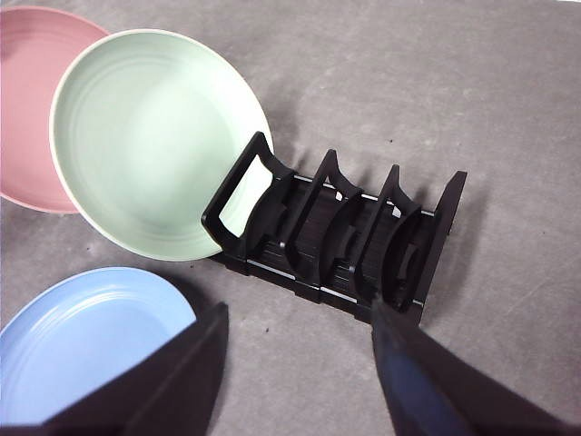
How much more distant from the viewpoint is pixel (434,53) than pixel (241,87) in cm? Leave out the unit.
11

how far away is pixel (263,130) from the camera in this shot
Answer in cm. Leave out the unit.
40

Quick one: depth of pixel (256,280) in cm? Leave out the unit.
38

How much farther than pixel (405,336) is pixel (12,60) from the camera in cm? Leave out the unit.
30

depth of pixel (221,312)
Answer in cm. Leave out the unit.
11

